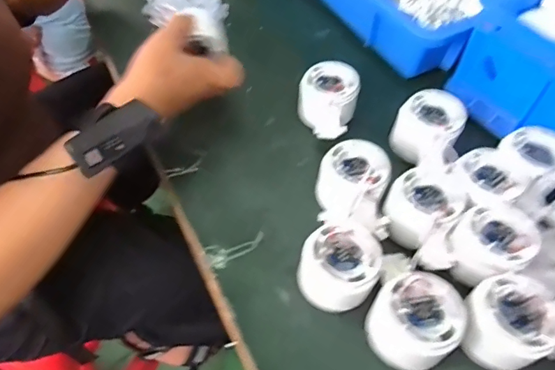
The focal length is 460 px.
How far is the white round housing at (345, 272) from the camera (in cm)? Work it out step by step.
Endpoints: (339, 221), (339, 313)
Physical size ≈ 7.5 cm
Apparent size = 313 − 221 = 92 px
Depth = focal length × physical size ÷ apparent size = 460 × 7.5 ÷ 92 = 37.5 cm
